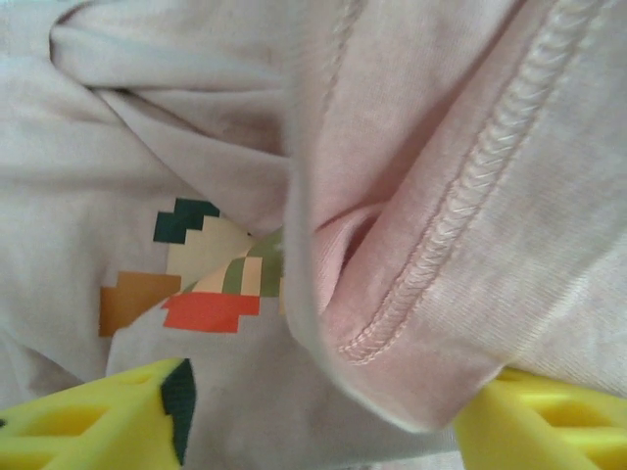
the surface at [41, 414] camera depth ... 6.7 cm.
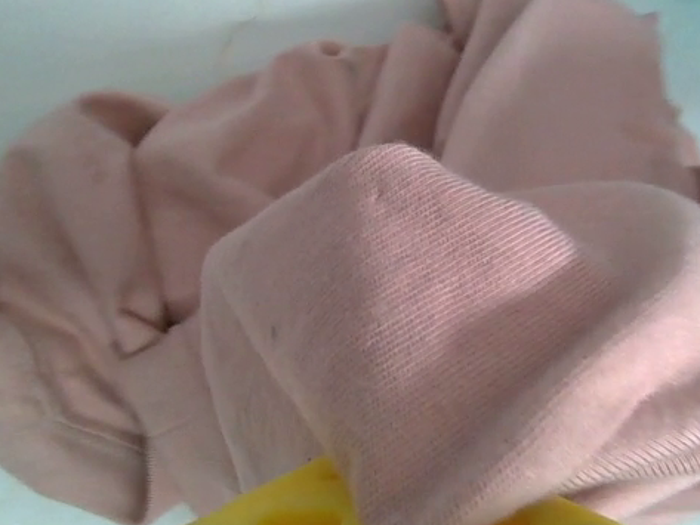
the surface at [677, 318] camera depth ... 7.1 cm.
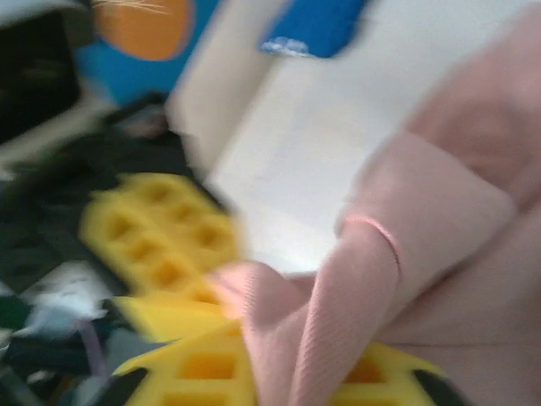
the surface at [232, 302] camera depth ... 11.3 cm.
